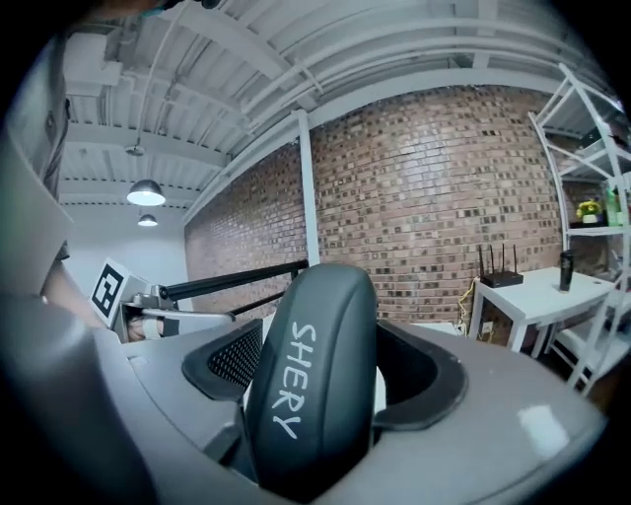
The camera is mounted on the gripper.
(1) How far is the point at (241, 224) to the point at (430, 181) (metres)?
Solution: 2.33
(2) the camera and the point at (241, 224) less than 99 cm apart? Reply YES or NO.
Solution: NO
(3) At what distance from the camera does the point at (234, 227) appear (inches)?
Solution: 88
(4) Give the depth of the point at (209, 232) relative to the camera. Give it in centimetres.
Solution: 288
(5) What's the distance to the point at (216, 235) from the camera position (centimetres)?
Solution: 265
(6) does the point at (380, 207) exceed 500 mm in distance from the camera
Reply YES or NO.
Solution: YES
